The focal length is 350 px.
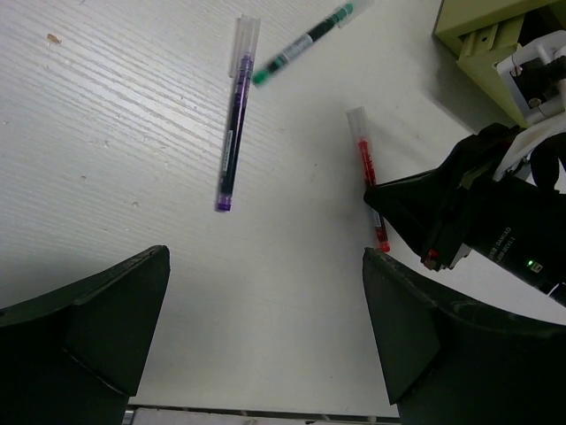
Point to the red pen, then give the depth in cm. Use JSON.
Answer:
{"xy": [363, 155], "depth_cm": 31.9}

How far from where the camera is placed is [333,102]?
299 mm

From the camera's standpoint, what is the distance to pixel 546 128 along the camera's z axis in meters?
0.186

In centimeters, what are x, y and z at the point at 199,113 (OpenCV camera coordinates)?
(-5.4, -7.1, 24.3)

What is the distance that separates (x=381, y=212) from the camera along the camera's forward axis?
0.314 m

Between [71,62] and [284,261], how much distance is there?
20.1cm

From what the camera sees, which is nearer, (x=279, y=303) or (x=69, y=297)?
(x=69, y=297)

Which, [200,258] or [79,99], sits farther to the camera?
[200,258]

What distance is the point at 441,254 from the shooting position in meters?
0.251

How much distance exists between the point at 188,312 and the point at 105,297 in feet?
0.547

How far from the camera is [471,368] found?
65 millimetres

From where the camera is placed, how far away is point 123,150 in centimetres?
22.1

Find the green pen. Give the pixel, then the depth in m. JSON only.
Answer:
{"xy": [305, 40], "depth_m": 0.277}

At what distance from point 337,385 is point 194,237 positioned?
0.689 ft

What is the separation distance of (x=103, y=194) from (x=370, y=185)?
8.78 inches

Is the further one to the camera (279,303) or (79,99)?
(279,303)

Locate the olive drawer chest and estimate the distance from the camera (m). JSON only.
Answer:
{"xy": [482, 36], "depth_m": 0.322}

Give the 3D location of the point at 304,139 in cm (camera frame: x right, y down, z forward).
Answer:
(2.3, -6.3, 28.8)

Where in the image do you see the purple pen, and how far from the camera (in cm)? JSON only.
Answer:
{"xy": [234, 124], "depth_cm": 25.2}

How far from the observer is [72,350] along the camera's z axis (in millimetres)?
81

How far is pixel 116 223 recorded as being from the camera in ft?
0.734
